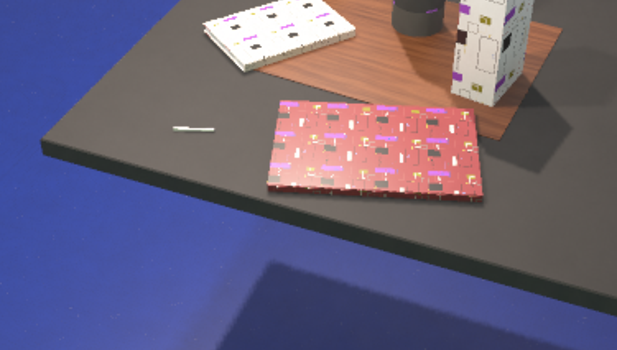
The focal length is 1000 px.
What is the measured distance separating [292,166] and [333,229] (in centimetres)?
9.8

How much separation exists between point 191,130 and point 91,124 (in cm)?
13.2

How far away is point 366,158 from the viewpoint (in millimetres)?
1216

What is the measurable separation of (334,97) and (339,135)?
97 mm

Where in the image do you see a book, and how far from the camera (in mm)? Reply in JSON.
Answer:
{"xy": [375, 151], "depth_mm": 1226}

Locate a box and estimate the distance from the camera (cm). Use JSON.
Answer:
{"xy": [494, 27], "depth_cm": 124.2}

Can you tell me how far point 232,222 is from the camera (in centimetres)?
219.4

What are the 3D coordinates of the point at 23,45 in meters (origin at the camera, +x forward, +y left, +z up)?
(2.739, 0.786, 0.359)

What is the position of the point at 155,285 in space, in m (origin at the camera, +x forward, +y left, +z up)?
(2.050, 0.311, -0.223)

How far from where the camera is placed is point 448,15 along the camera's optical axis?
149.2 centimetres

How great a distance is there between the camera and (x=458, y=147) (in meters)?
1.234

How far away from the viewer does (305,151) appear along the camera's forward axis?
1.225 m

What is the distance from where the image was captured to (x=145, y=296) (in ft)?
6.645

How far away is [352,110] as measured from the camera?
129.0 cm

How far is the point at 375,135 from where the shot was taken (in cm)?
125.1
